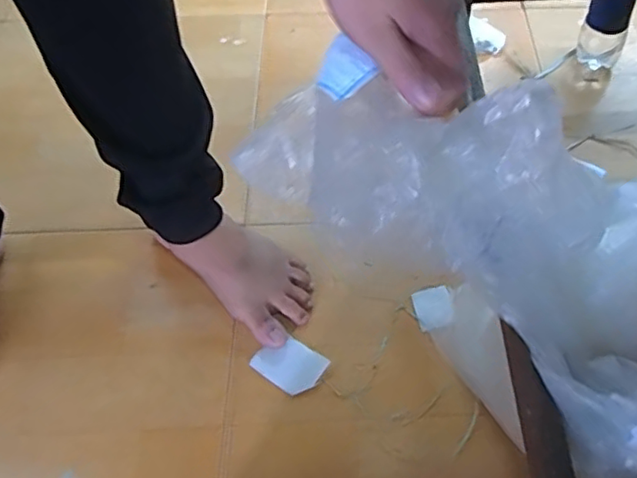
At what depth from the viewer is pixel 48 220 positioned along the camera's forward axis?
763 mm

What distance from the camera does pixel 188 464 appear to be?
0.578 m

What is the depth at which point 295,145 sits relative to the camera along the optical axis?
41.6 cm

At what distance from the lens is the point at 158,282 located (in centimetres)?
69.9

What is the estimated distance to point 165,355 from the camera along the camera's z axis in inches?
25.46

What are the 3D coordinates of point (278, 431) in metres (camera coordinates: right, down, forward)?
(-0.035, 0.186, 0.590)

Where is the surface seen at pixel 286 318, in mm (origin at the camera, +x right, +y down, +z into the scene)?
(-30, 84, 642)

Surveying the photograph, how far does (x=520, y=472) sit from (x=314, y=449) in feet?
0.630

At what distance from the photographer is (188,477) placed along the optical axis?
57.2 cm

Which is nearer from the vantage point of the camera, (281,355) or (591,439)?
(591,439)

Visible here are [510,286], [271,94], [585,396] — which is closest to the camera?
[585,396]

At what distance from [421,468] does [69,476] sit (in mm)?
316

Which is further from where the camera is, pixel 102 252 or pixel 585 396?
pixel 102 252

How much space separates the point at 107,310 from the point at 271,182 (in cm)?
35.5

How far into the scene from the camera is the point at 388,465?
55.5 cm

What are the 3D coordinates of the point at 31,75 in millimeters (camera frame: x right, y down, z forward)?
(-374, -215, 865)

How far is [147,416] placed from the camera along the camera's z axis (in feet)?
1.993

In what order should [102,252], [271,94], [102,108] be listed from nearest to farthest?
[102,108] < [102,252] < [271,94]

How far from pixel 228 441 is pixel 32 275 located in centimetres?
30.4

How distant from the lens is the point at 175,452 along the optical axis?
58.5 centimetres

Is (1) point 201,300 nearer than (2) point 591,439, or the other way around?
(2) point 591,439

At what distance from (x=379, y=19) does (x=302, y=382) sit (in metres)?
0.376

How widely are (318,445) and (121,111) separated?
13.88 inches
